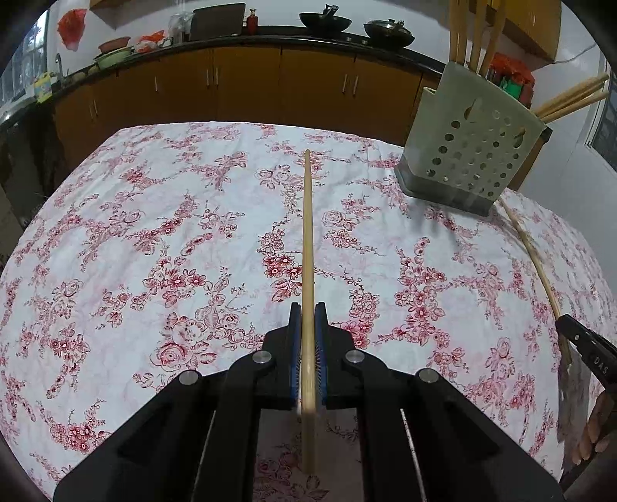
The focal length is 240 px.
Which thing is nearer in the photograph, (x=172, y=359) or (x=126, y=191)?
(x=172, y=359)

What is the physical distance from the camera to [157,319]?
114 mm

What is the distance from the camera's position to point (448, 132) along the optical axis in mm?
164

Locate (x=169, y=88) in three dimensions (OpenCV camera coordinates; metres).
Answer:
(-0.833, -0.980, 1.002)

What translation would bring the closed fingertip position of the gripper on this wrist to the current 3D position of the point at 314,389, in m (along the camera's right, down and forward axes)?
(0.003, 0.024, -0.042)

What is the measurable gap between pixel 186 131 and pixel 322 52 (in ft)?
3.52

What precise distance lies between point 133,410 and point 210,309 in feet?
0.26

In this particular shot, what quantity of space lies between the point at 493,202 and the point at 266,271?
26.6 centimetres

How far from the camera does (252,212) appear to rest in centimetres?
17.7

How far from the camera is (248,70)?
971 mm

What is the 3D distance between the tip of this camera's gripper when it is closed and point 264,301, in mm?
25

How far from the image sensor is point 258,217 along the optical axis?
17.4 centimetres

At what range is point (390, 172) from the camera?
0.25 m

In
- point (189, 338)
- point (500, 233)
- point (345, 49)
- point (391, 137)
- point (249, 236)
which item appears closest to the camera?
point (189, 338)

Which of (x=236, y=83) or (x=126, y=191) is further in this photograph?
(x=236, y=83)

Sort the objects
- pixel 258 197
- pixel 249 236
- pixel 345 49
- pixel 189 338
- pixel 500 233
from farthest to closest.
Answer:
pixel 345 49
pixel 500 233
pixel 258 197
pixel 249 236
pixel 189 338

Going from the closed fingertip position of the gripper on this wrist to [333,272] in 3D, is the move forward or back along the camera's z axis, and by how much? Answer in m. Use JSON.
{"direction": "forward", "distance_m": 0.021}

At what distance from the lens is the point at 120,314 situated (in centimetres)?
10.9

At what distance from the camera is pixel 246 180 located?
202mm

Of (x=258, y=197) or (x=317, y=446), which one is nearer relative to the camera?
(x=317, y=446)

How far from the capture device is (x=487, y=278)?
0.17 metres

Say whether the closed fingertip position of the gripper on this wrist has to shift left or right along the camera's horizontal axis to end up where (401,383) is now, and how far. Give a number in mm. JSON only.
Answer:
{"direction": "right", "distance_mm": 31}

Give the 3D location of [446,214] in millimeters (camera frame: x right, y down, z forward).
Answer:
(145, -37, 216)

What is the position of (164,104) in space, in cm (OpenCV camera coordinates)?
(-90.0, -91.9, 107.8)

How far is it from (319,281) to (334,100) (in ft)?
4.18

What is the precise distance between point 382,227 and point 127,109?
182.8 centimetres

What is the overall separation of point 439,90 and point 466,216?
5.60 inches
